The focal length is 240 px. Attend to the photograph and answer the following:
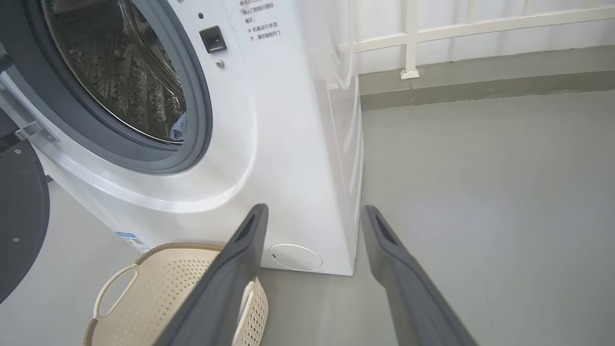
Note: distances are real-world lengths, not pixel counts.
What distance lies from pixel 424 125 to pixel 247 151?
0.709 metres

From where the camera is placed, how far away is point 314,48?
0.710 ft

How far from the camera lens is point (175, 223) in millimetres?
472

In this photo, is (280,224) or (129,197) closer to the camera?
(280,224)

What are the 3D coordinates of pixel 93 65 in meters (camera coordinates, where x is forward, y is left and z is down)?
(0.437, 0.418, -0.207)

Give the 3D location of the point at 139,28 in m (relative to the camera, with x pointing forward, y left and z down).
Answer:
(0.565, 0.421, -0.359)

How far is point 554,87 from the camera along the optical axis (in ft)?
2.472

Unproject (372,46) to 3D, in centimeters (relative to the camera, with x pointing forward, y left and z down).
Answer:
(90.1, -25.1, -48.4)

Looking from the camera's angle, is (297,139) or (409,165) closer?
(297,139)

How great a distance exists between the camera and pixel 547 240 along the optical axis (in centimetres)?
43.8

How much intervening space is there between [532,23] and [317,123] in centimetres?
101.5

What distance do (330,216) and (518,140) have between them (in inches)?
26.03

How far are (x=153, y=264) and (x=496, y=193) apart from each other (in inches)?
31.27

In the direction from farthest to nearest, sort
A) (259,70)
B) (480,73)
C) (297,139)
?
(480,73) → (297,139) → (259,70)

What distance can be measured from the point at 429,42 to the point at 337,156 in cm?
89.1

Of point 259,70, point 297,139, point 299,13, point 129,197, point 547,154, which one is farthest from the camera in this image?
point 547,154

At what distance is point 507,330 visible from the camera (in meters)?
0.354

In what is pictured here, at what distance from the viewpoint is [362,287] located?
0.463 metres

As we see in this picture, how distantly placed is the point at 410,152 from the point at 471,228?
29.5 centimetres

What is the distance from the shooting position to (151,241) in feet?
1.835

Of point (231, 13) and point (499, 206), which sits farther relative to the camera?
point (499, 206)

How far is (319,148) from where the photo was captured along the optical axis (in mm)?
267

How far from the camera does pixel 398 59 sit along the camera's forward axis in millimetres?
962
